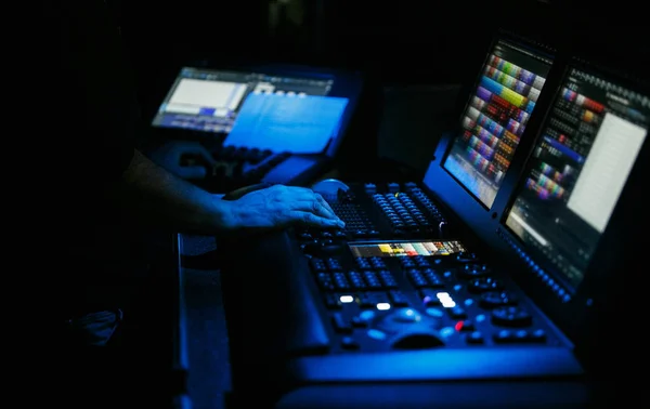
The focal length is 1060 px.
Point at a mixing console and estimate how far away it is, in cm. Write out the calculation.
Location: (412, 280)
Edges: (301, 231), (563, 345)
Size in pixels = √((563 - 301)² + (345 - 231)²) = 286 px
Actual size ≈ 39.9 cm
Distance from the camera = focal length · actual size / size in pixels = 1060 · 39.9 / 286 = 147.9 cm
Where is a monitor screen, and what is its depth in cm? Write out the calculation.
Location: (225, 97)
Edges: (158, 108), (329, 78)
Size in pixels = √((329 - 158)² + (108 - 78)²) = 174 px
Actual size ≈ 37.8 cm
Distance from the camera = focal length · actual size / size in pixels = 1060 · 37.8 / 174 = 230.3 cm
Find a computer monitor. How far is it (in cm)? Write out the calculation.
Location: (576, 172)
Edges: (546, 272), (609, 79)
Size in pixels = √((609 - 546)² + (272 - 79)²) = 203 px
Actual size ≈ 27.6 cm
Distance from the camera = focal length · actual size / size in pixels = 1060 · 27.6 / 203 = 144.1 cm
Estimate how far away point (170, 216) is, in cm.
164.5
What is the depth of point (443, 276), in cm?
150.4
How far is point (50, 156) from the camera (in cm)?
159.5
